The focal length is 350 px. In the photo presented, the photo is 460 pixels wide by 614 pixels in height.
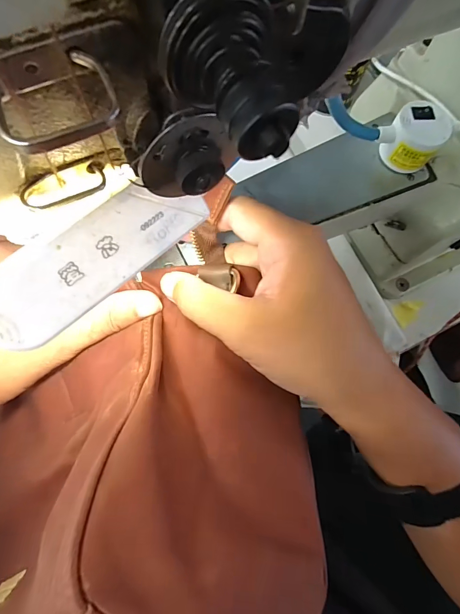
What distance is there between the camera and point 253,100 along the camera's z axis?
0.084m

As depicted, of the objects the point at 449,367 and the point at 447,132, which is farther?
the point at 449,367

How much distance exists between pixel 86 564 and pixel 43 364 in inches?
4.15

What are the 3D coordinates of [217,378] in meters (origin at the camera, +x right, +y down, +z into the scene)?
(-0.007, 0.039, 0.196)

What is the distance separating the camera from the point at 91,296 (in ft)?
0.348

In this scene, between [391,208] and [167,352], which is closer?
[167,352]

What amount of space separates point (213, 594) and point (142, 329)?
5.09 inches

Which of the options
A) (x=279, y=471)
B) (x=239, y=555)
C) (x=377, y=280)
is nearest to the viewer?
(x=239, y=555)

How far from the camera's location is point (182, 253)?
23.1 centimetres

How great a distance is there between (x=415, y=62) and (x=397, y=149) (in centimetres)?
8.6

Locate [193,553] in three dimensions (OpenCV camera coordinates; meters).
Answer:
(-0.014, 0.094, 0.136)

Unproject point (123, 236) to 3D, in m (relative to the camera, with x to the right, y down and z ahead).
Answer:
(-0.032, -0.021, 0.107)

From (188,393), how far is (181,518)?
0.062 metres

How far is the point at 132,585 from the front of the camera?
0.391 feet

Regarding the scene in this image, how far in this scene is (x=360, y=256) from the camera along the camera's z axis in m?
0.398

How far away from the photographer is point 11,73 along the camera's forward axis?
62 millimetres

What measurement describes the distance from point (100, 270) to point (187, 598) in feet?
0.385

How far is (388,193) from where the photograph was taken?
25.5cm

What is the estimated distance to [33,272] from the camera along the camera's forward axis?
96mm

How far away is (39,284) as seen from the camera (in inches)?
3.83

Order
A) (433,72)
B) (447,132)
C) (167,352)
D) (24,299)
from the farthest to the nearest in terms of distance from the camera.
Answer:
1. (433,72)
2. (447,132)
3. (167,352)
4. (24,299)

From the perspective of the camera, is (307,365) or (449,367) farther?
(449,367)
